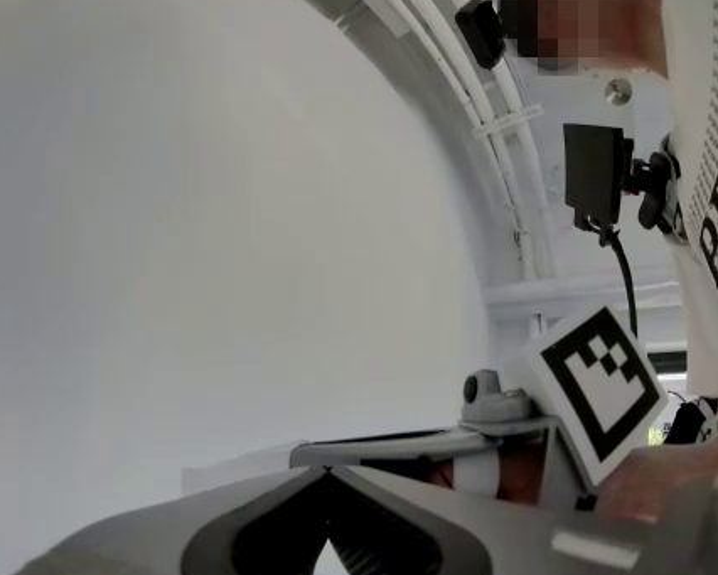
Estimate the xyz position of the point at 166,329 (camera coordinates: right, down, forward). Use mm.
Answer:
(-284, 54, 308)

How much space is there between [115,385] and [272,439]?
287mm

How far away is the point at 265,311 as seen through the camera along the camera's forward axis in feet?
1.47

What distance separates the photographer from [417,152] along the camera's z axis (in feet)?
3.99

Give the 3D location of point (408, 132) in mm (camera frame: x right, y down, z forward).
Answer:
(254, -759, 1193)

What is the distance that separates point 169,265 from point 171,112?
1.004ft

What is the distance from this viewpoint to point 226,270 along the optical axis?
40.4 centimetres

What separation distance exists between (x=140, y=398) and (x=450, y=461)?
38.8cm

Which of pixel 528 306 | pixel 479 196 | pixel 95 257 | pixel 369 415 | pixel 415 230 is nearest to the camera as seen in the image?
pixel 95 257

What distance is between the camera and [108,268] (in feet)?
0.85

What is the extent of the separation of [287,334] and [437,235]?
3.059ft

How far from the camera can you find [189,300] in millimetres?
344

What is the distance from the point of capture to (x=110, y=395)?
0.22 meters

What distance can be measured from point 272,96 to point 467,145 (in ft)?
6.79

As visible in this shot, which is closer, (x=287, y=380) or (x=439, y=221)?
(x=287, y=380)

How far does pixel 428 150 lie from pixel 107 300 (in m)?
1.53

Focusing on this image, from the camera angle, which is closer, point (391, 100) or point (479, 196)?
point (391, 100)

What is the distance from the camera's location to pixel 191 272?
355mm

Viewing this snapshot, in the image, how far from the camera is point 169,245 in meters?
0.34

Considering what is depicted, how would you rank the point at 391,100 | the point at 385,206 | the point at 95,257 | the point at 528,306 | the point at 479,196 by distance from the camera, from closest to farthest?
the point at 95,257
the point at 385,206
the point at 391,100
the point at 528,306
the point at 479,196

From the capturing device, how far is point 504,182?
1.69 metres

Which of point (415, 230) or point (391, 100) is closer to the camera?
point (415, 230)

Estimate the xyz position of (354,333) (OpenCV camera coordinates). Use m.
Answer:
(-0.009, 0.113, 0.629)
